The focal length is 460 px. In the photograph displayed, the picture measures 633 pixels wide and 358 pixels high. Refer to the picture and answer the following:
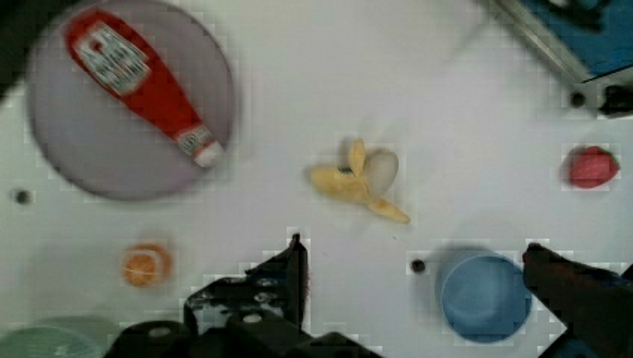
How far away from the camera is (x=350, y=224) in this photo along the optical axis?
562mm

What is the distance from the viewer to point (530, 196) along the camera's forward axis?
559 millimetres

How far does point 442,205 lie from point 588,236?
0.18m

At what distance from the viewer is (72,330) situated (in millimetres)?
520

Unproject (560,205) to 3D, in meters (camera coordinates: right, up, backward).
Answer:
(0.285, -0.035, -0.558)

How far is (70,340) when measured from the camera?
51.3 cm

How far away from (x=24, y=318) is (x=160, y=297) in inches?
6.38

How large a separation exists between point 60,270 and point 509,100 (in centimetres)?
58.2

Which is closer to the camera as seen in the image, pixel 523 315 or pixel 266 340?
pixel 266 340

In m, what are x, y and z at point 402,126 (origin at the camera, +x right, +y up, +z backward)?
(0.096, 0.062, -0.569)

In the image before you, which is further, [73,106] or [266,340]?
[73,106]

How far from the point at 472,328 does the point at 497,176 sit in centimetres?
18.3

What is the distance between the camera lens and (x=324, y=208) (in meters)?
0.56

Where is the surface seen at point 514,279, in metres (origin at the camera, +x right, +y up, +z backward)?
(0.219, -0.120, -0.534)

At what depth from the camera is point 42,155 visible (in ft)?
1.77

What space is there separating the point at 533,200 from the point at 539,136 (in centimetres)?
7.9

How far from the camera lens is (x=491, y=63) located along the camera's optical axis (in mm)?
569

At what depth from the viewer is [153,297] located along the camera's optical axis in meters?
0.55

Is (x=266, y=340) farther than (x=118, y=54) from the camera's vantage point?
No

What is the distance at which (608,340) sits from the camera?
0.12 m

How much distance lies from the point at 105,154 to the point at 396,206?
35.1 cm
